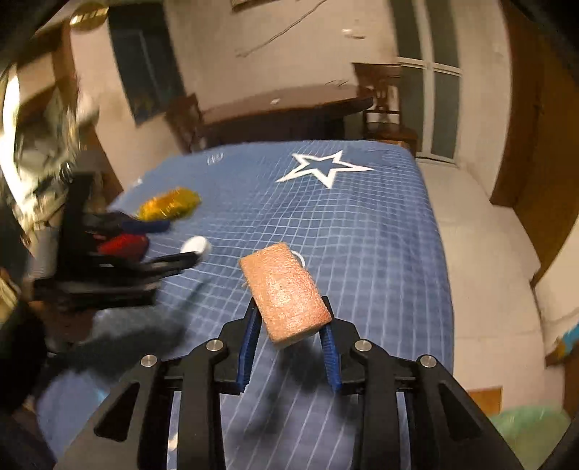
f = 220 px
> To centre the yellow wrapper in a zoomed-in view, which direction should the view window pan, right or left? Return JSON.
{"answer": "left"}
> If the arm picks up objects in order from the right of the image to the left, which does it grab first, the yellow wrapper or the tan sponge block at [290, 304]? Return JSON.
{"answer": "the tan sponge block"}
